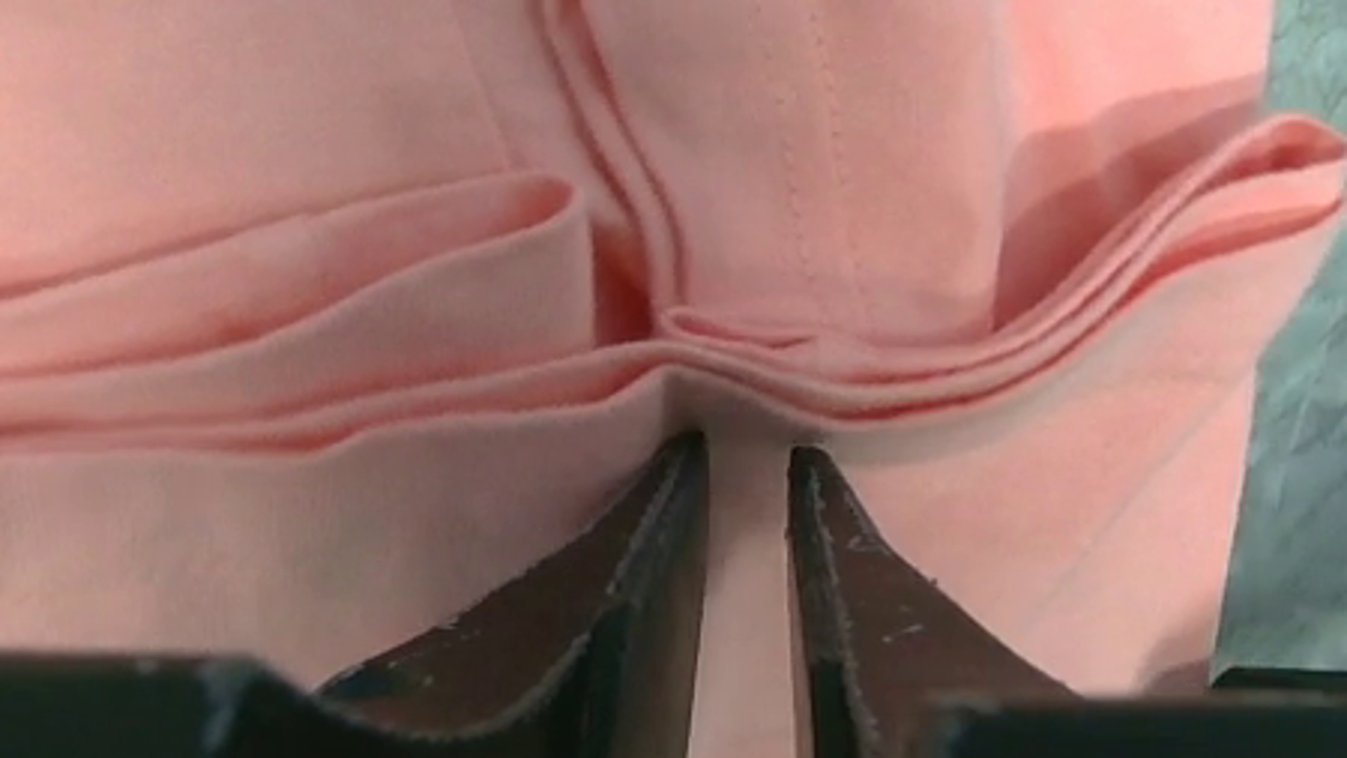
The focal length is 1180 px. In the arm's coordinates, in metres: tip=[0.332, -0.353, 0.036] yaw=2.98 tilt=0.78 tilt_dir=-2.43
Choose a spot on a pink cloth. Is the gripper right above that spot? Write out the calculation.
Pink cloth: at (441, 55)
Where the gripper would land: (733, 461)
Error right in the picture ≈ -0.032 m
Error up in the picture ≈ 0.053 m
Picture right, in the arm's axes = (cos(yaw), sin(yaw)) = (cos(2.98), sin(2.98)) = (-0.987, 0.161)
Picture up, in the arm's axes = (-sin(yaw), cos(yaw)) = (-0.161, -0.987)
Move = error right × picture right + error up × picture up = -0.032 × (-0.987, 0.161) + 0.053 × (-0.161, -0.987) = (0.023, -0.057) m
New position = tip + move = (0.332, -0.353) + (0.023, -0.057) = (0.355, -0.410) m
Length of the move = √(0.023² + (-0.057)²) = 0.061 m
Lined up (within 0.02 m)? 0.061 ≥ 0.02, so no
